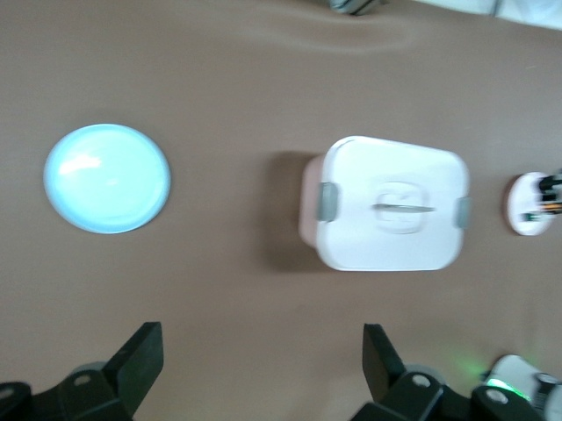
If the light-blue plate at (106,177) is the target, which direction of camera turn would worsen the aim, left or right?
right
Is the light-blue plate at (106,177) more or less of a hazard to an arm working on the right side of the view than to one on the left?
less
